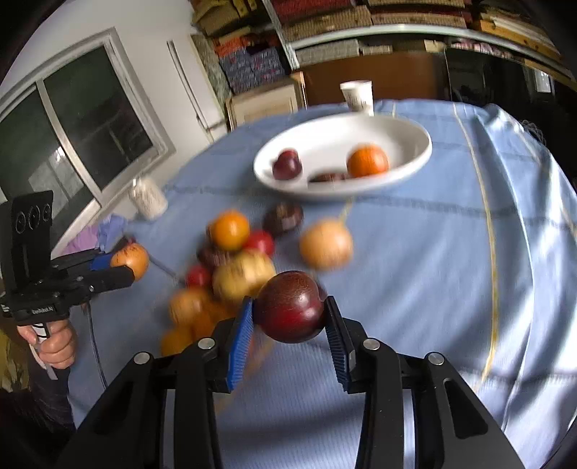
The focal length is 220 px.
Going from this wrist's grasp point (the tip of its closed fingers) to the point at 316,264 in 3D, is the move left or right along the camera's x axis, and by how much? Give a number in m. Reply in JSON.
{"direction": "right", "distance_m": 0.020}

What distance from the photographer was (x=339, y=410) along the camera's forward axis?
0.357 ft

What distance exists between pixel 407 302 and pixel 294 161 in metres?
0.214

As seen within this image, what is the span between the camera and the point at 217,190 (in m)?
0.381

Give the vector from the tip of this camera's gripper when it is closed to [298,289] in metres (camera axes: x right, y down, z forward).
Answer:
(0.003, -0.014, -0.019)

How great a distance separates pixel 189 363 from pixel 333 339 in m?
0.063

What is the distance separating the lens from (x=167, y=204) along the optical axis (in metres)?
0.425

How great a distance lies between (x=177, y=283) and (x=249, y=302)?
6.85 inches

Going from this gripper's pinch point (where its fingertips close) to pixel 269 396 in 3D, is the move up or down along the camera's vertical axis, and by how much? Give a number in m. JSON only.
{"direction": "down", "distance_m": 0.067}

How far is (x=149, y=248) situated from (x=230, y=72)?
1689mm

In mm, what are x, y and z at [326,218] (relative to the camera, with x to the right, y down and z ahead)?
(39, -30, 237)

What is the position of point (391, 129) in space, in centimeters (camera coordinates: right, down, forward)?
(16.8, -19.5, 30.8)

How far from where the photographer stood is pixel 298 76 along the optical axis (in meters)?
1.068

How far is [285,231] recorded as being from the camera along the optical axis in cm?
22.2

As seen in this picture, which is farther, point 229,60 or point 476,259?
point 229,60

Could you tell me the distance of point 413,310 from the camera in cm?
14.0

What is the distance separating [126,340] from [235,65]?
184.0 centimetres

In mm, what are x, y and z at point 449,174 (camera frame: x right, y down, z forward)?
(205, -93, 221)

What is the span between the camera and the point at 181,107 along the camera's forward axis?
1.196 metres

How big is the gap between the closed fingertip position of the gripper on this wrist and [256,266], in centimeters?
3.6

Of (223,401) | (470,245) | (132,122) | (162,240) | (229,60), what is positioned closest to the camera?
(223,401)

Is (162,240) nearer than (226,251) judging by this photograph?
No

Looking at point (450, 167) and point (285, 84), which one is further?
point (285, 84)

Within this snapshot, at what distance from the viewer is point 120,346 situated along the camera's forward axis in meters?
0.192

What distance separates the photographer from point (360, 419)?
0.097 m

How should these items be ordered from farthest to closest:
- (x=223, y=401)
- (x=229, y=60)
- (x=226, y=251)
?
(x=229, y=60)
(x=226, y=251)
(x=223, y=401)

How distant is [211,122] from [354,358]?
1.784 meters
